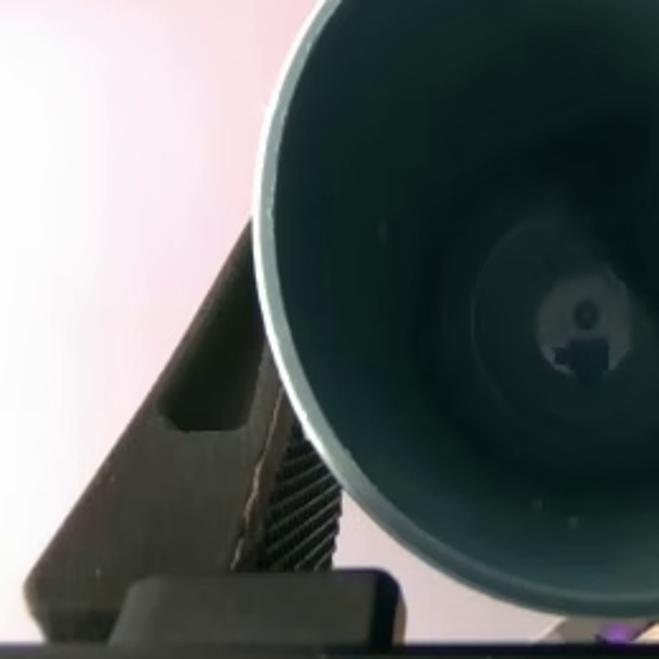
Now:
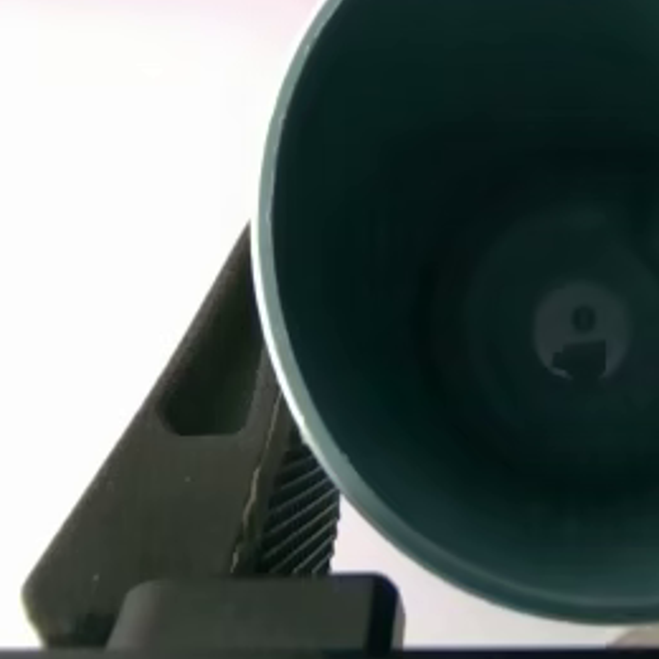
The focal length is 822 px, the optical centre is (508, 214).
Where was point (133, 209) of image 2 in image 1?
out of view
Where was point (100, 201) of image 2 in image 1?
out of view
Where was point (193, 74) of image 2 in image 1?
out of view
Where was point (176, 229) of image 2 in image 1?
out of view
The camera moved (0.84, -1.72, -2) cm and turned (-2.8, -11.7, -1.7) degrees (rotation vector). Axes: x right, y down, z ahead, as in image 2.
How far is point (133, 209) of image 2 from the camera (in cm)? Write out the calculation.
Same point in image 1: out of view, so can't triangulate
Depth: about 38.3 cm
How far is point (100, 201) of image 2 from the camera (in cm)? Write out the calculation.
Same point in image 1: out of view, so can't triangulate
Depth: about 38.0 cm
